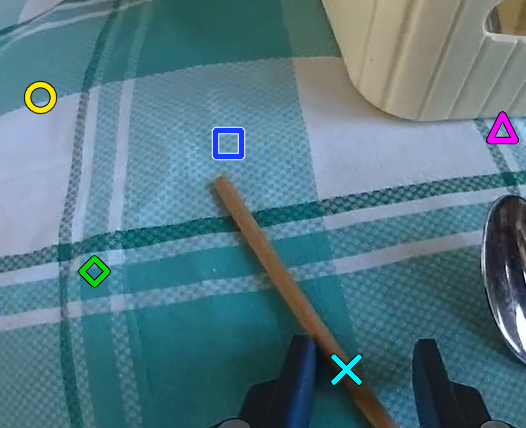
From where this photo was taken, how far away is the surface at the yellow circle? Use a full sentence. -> The depth of the surface at the yellow circle is 183 millimeters.
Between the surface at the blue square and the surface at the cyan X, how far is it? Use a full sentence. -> The distance from the surface at the cyan X to the surface at the blue square is 93 millimeters.
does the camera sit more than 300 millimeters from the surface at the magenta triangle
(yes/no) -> No
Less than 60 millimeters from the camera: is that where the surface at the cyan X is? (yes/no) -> No
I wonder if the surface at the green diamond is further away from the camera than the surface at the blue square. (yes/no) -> No
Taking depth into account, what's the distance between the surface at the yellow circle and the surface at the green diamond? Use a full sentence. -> In the real scene, the surface at the yellow circle and the surface at the green diamond are separated by 103 millimeters, point to point.
